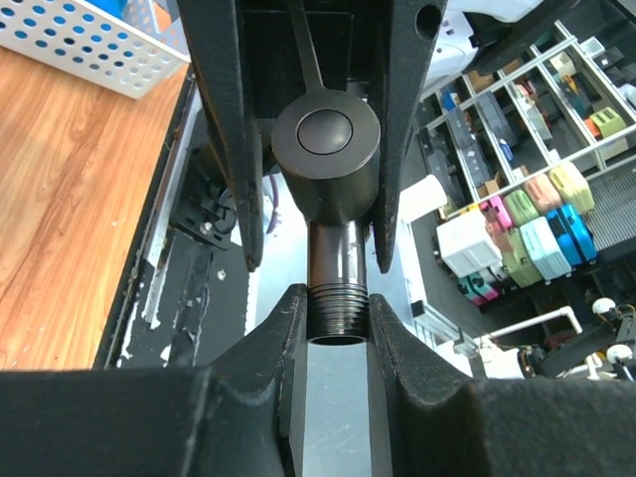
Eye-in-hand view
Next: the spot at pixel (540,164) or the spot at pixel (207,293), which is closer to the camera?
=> The spot at pixel (207,293)
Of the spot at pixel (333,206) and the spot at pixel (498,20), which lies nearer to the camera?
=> The spot at pixel (333,206)
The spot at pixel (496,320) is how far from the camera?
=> 434.5 cm
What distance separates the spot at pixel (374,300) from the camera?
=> 12.1 cm
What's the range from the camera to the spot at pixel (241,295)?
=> 46.2 cm
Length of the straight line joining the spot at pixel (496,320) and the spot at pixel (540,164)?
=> 163.9 cm
